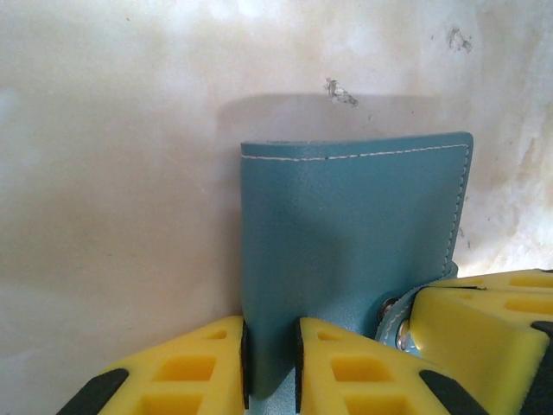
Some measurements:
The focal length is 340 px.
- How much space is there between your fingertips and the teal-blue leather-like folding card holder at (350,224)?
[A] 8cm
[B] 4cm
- B
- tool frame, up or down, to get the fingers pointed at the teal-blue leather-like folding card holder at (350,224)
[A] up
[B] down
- A
